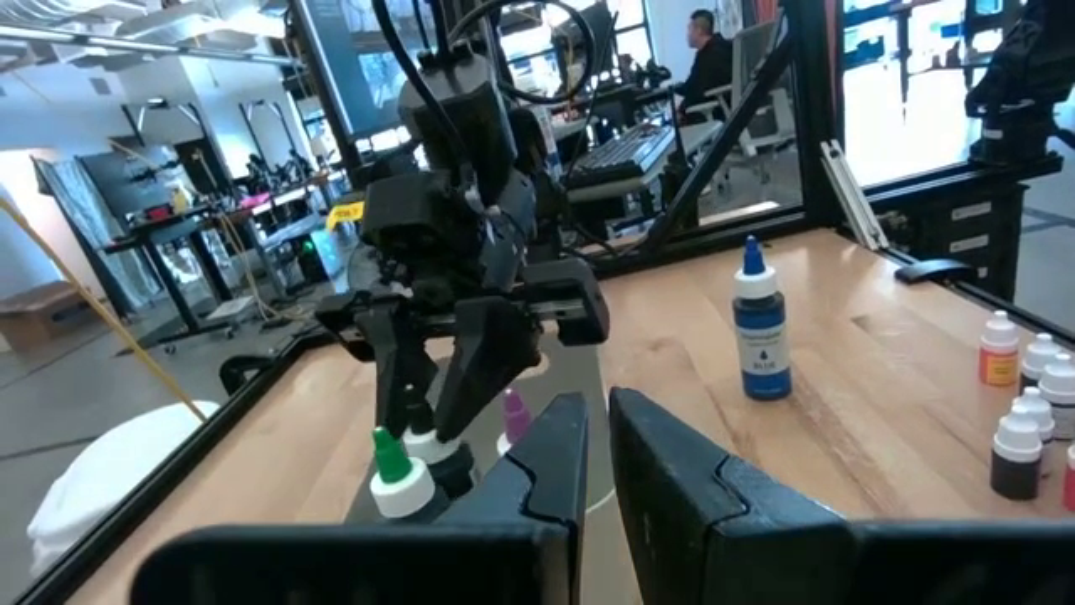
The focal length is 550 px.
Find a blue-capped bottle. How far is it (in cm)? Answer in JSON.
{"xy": [760, 299], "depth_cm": 36.9}
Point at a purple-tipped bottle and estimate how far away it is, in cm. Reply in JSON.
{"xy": [516, 414], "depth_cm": 28.5}
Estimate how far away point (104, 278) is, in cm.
465.1
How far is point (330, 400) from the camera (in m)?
0.598
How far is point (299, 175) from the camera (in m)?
4.626
